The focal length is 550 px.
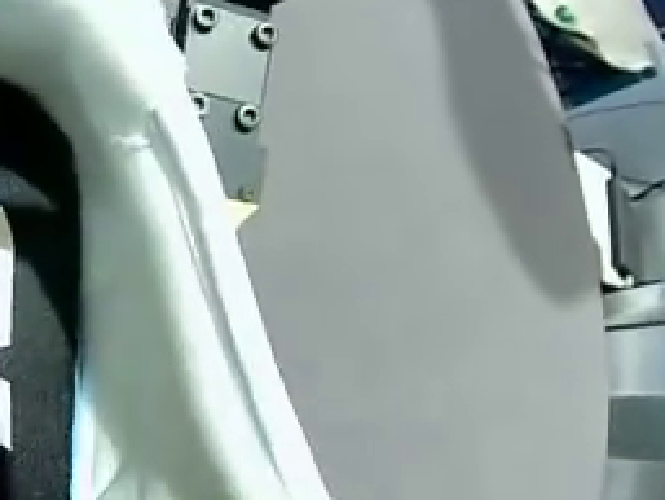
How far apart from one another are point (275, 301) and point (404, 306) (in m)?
0.061

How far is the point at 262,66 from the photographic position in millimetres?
121

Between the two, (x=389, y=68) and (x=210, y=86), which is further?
(x=389, y=68)

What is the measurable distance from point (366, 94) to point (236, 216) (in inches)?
5.55

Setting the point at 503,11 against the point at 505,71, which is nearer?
the point at 505,71

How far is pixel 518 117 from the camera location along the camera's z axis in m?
0.322

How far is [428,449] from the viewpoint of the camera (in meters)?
0.213

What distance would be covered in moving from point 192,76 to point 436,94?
0.602 feet

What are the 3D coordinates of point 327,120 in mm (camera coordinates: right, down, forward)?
(0, -52, 218)

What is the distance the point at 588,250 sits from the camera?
344 mm

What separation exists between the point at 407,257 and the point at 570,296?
0.146 metres

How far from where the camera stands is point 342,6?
0.248m

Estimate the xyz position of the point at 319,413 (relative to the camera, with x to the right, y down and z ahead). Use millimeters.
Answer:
(-3, 55, 183)

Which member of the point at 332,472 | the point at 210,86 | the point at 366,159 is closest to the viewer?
the point at 210,86

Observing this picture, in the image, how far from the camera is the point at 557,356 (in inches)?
11.45

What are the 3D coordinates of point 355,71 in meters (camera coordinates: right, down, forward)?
(0.015, -0.079, 0.238)

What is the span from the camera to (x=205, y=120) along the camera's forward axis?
4.51 inches

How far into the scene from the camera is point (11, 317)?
97mm

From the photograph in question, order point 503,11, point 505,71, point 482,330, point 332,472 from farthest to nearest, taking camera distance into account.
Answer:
point 503,11 → point 505,71 → point 482,330 → point 332,472

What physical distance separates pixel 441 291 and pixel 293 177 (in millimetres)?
82

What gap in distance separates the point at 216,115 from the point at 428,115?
16.7 cm

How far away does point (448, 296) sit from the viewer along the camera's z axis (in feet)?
0.781
